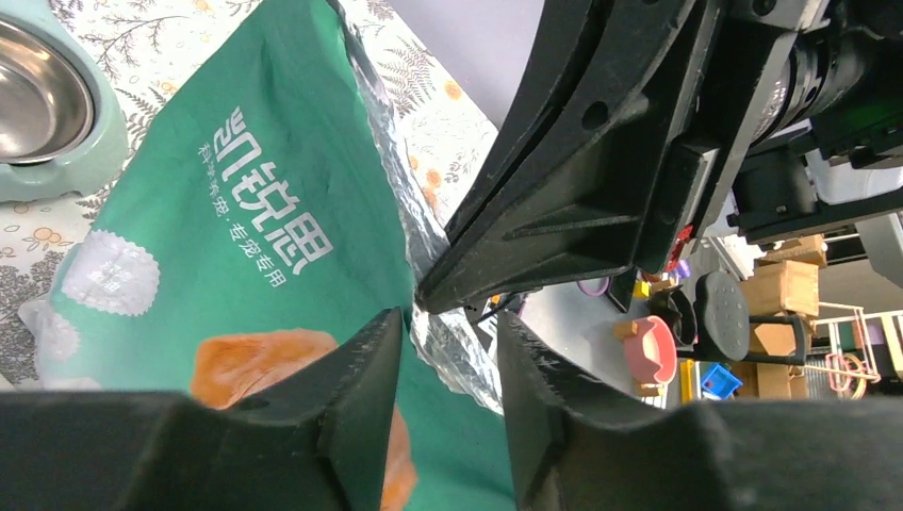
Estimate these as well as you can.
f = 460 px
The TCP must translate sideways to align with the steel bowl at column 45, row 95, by 33.1 centimeters to the left.
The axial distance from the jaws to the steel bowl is 25.9 centimeters.
